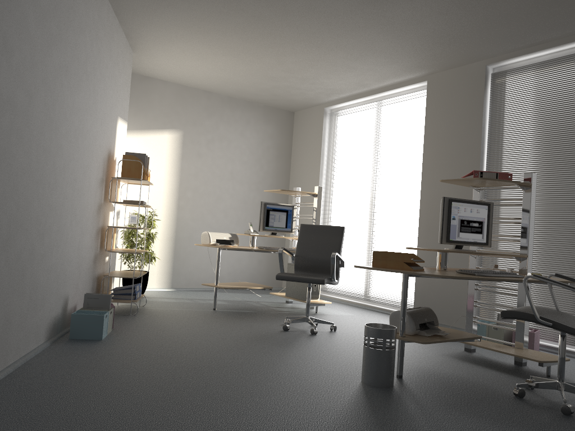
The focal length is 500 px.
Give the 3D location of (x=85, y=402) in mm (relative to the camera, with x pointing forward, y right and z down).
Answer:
(2526, -1024, 950)

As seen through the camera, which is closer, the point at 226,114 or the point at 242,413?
the point at 242,413

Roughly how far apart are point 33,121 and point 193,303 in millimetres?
3483

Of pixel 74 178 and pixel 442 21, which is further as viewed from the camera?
pixel 442 21

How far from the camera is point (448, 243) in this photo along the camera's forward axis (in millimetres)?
3959

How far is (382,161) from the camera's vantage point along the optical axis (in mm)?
6890

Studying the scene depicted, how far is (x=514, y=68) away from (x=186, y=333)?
427 cm

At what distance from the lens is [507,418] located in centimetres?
274

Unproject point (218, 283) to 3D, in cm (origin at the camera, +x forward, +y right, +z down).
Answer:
(570, -79, 77)

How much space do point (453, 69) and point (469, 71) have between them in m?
0.23

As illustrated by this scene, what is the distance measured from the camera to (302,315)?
5737 millimetres

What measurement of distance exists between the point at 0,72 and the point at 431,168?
4668 mm

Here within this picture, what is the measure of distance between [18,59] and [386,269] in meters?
2.61

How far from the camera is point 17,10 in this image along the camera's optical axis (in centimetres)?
270

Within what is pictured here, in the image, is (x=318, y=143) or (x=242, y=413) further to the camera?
(x=318, y=143)

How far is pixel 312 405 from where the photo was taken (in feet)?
8.93

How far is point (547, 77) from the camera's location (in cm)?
496

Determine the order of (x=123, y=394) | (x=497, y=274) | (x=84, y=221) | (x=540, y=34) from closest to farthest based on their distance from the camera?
(x=123, y=394), (x=497, y=274), (x=84, y=221), (x=540, y=34)

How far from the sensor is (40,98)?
315 centimetres

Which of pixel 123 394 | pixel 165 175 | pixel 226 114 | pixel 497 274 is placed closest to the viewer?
pixel 123 394

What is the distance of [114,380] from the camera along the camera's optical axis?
2.91 meters

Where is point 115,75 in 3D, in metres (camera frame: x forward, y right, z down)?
(5.21, -1.79, -1.47)

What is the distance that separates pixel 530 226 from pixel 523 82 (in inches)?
75.1
